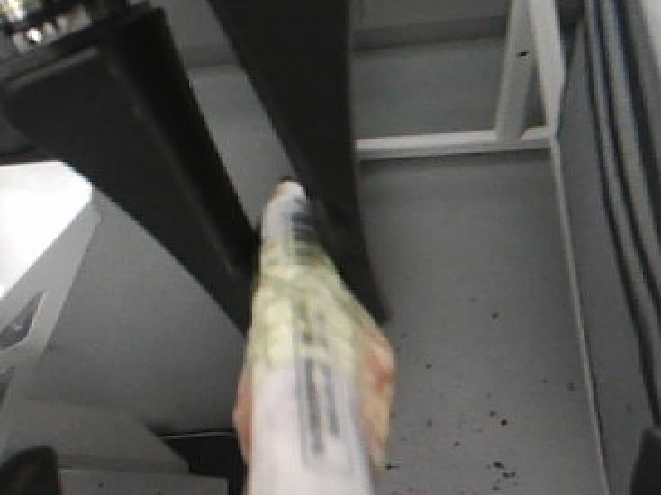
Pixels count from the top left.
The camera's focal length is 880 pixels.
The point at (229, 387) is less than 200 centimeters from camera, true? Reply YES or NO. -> YES.
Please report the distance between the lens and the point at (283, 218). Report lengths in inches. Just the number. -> 6.2
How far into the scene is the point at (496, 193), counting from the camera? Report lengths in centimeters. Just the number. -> 126.0
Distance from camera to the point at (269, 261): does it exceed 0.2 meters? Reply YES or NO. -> NO.
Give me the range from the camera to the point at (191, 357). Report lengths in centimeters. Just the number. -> 122.0
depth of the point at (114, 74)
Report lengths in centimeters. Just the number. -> 13.8
